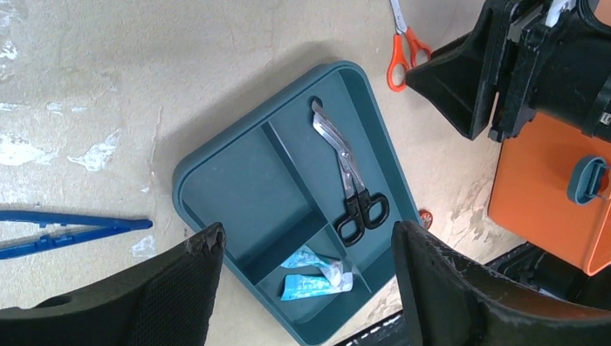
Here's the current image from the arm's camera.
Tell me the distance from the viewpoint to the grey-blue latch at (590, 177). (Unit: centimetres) 33.3 cm
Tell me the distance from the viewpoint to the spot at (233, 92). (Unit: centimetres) 25.2 cm
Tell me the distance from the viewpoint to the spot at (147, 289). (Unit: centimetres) 8.8 cm
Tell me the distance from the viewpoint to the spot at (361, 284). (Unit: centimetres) 36.1 cm
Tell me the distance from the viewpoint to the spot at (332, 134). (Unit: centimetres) 29.3 cm
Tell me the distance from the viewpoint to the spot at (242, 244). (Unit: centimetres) 29.4 cm
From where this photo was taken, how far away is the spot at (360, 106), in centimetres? 29.2 cm
